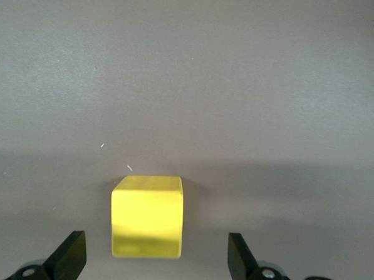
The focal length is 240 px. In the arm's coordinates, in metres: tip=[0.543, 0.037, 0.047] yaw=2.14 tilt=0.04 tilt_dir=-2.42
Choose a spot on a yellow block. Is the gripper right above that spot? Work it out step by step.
Yellow block: at (146, 216)
Spot straight below the gripper: (159, 237)
Gap right in the image ≈ -0.008 m
Gap up in the image ≈ 0.016 m
Image right, in the arm's axes = (cos(yaw), sin(yaw)) = (cos(2.14), sin(2.14)) = (-0.539, 0.842)
Image up, in the arm's axes = (-sin(yaw), cos(yaw)) = (-0.842, -0.539)
Move = gap right × image right + gap up × image up = -0.008 × (-0.539, 0.842) + 0.016 × (-0.842, -0.539) = (-0.009, -0.015) m
New position = tip + move = (0.543, 0.037) + (-0.009, -0.015) = (0.534, 0.022) m
Distance to move = √((-0.009)² + (-0.015)²) = 0.017 m
Lined up (within 0.02 m)? 0.017 < 0.02, so yes
